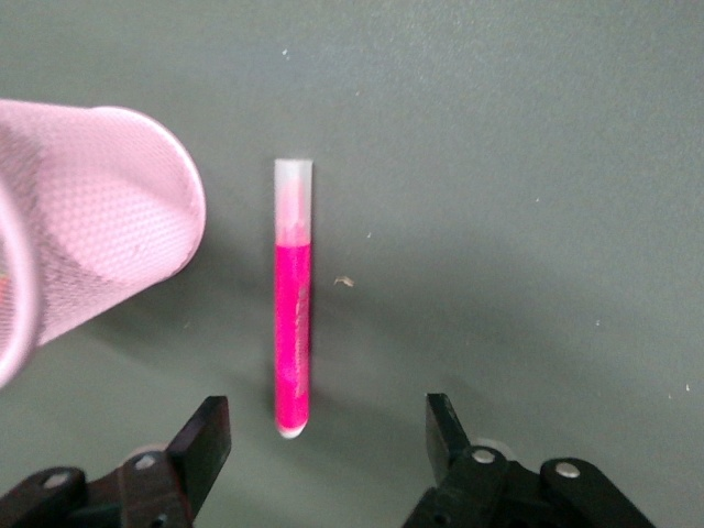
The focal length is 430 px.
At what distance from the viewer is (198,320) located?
20.7 cm

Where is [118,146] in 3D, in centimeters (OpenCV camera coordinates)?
(-9.0, -4.6, 16.0)

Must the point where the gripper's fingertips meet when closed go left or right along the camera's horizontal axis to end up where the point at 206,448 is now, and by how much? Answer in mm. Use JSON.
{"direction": "left", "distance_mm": 36}

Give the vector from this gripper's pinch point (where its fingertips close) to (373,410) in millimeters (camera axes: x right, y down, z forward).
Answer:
(19, 7, 43)

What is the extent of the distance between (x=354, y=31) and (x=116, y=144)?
0.327 ft

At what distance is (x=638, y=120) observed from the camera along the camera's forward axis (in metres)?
0.155

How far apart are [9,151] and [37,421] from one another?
200 mm

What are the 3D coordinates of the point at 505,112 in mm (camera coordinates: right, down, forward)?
(57, -59, 161)

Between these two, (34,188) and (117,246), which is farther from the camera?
(117,246)

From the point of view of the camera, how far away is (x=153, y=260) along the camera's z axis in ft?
0.552

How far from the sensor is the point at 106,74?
17.8 cm

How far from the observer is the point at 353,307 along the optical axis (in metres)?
0.193

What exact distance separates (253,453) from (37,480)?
0.135m

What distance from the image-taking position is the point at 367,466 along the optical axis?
217 millimetres

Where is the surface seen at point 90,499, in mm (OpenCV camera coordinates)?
(-64, 56, 103)

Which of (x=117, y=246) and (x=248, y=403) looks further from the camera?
(x=248, y=403)

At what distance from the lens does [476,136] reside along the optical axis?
165 millimetres

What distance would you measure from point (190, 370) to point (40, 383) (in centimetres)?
9.2

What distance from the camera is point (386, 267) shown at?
0.185 m

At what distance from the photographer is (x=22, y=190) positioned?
0.105 meters

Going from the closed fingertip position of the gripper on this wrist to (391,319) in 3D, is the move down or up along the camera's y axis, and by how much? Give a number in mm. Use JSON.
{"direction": "up", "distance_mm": 39}

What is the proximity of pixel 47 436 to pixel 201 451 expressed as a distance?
0.178m

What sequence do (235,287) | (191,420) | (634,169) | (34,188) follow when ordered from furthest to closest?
(235,287)
(634,169)
(191,420)
(34,188)

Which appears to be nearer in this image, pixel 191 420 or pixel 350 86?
pixel 191 420

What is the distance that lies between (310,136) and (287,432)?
5.56 inches

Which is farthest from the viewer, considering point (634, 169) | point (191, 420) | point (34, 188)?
point (634, 169)

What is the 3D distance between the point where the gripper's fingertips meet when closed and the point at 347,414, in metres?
0.047
